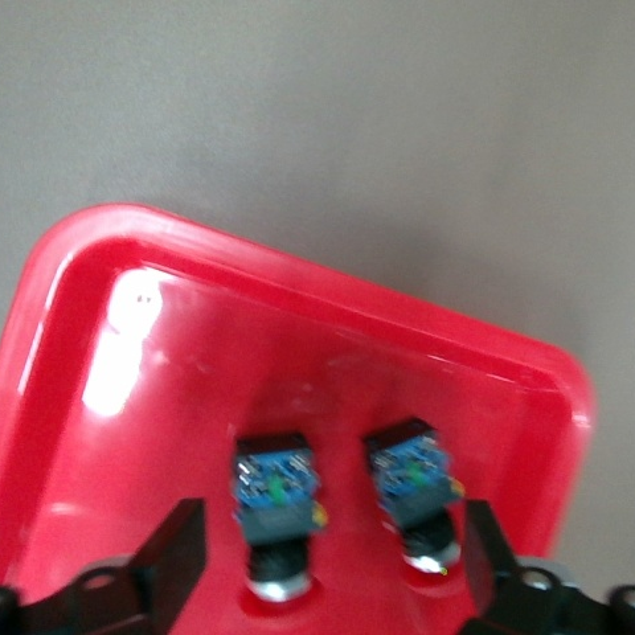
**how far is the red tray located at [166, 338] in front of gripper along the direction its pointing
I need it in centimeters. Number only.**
6.5

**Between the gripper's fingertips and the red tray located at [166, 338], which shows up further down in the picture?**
the gripper's fingertips

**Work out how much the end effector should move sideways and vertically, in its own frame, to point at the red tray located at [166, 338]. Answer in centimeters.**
left: 7.8; up: 5.0

